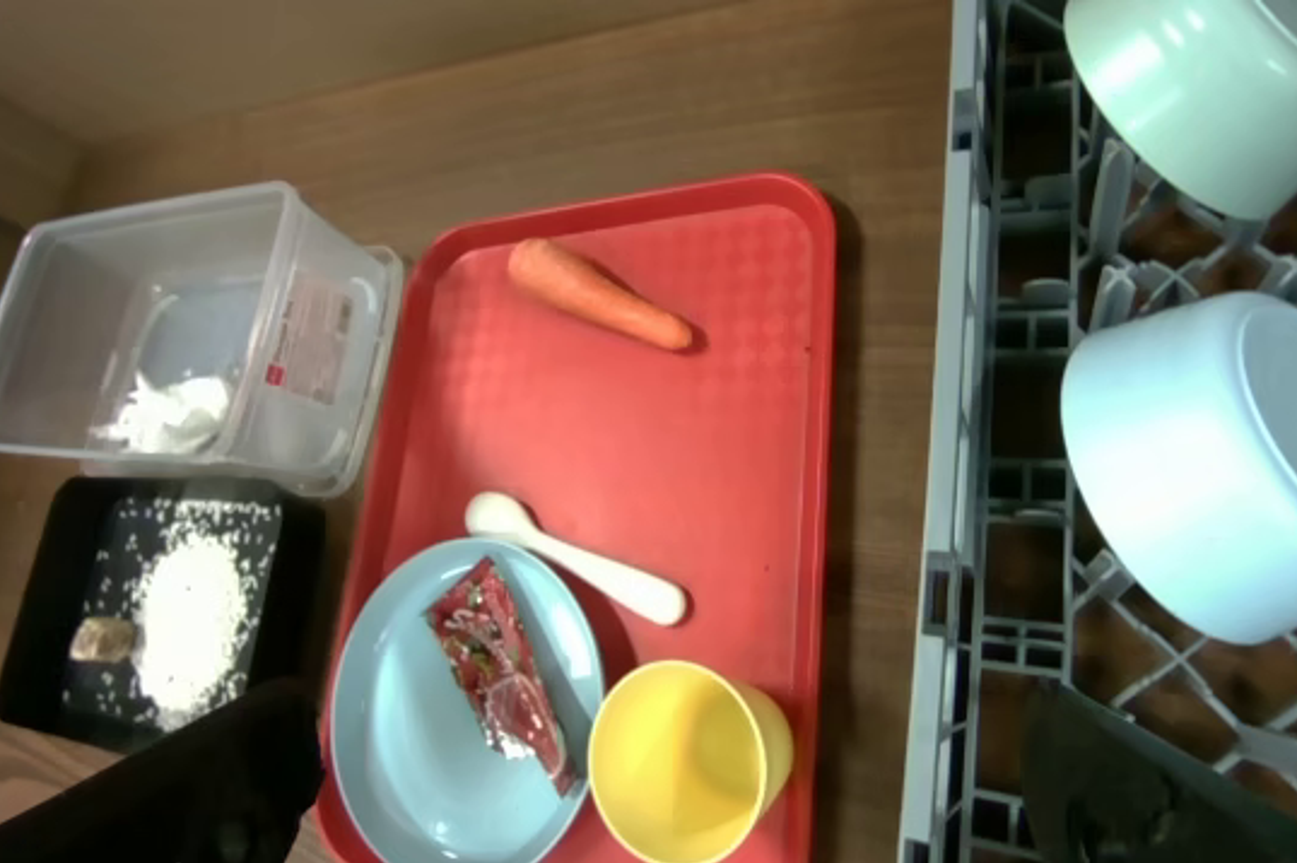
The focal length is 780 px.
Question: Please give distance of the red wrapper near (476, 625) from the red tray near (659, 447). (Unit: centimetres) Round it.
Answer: 15 cm

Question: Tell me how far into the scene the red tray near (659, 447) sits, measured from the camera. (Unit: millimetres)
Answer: 441 mm

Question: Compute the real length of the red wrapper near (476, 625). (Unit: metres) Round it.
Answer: 0.13 m

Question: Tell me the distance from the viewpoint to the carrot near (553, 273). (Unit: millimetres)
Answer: 465 mm

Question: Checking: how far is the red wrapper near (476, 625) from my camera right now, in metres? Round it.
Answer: 0.45 m

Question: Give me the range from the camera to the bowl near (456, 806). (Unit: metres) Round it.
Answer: 0.43 m

